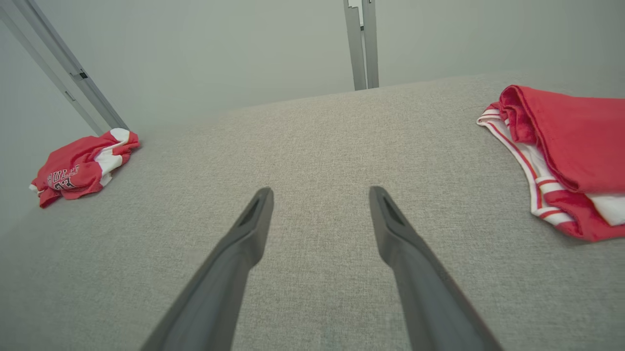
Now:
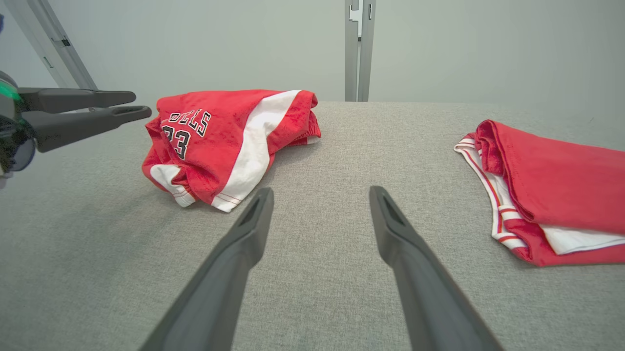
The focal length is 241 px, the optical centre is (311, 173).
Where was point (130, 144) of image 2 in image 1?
[148, 162]
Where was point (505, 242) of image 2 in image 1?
[547, 218]
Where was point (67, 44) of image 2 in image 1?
[85, 76]
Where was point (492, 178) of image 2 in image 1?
[524, 149]
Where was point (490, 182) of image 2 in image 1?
[523, 153]
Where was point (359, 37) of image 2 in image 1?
[361, 26]
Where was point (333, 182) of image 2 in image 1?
[348, 175]
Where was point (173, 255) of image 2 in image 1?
[194, 266]
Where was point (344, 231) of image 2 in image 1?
[364, 225]
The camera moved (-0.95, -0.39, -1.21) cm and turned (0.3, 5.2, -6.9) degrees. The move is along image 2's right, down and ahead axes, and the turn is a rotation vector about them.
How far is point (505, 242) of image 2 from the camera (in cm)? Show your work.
Match in image 1: (547, 218)
Lens distortion: too large to triangulate
Depth by eye ≈ 20.3 cm
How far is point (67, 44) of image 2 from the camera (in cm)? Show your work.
Match in image 1: (85, 76)
Lens distortion: too large to triangulate
Depth by eye ≈ 81.2 cm
